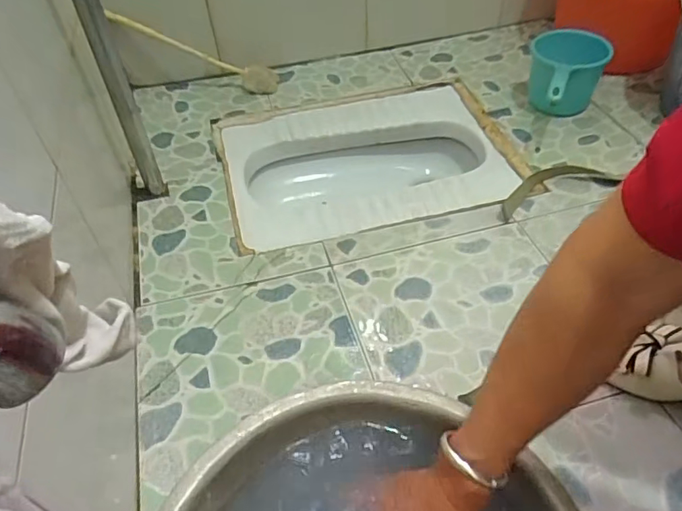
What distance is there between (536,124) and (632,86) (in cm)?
24.5

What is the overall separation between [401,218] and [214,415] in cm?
41.3

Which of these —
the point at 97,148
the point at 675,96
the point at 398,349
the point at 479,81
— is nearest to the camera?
the point at 398,349

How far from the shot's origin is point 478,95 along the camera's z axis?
3.513 ft

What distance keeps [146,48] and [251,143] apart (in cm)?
30.2

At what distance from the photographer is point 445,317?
2.272 ft

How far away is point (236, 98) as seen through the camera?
109.7 cm

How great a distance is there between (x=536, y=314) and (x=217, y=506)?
314 millimetres

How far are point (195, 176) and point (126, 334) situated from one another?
80.4 cm

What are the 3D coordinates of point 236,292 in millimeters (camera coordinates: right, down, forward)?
(-147, 52, 739)

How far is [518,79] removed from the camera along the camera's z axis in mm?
1098

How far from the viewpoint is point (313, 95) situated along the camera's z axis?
3.557ft

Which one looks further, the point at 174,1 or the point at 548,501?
the point at 174,1

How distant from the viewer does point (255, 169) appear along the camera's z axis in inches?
39.56

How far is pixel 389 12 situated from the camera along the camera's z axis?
51.74 inches

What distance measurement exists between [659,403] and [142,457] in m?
0.583

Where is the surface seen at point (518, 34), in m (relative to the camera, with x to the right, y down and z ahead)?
(0.410, -0.512, 1.214)

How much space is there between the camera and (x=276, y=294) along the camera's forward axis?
0.736 meters

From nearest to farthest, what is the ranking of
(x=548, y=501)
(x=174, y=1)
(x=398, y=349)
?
(x=548, y=501), (x=398, y=349), (x=174, y=1)

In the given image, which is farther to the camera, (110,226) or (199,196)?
(199,196)

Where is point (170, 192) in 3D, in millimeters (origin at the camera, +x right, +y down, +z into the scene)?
(-293, -108, 902)

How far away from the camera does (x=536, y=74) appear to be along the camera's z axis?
0.999 meters

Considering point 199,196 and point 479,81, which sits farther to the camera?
point 479,81
